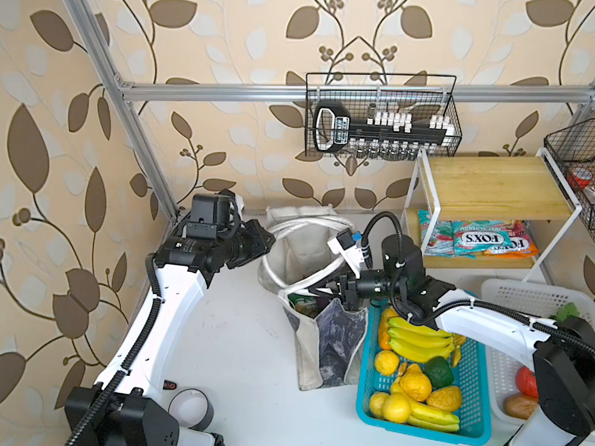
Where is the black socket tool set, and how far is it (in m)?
(375, 134), 0.867 m
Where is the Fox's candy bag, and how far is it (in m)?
(470, 239), 0.885 m
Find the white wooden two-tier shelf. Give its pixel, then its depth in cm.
(486, 188), 81.1 cm
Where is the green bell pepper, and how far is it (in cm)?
(438, 368), 83.3 cm
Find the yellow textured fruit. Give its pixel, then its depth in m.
(412, 379), 0.821 m
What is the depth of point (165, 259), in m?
0.534
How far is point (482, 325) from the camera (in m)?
0.555
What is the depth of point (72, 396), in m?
0.406
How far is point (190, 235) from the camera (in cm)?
59.2
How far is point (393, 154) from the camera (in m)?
0.900
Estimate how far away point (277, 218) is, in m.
0.869
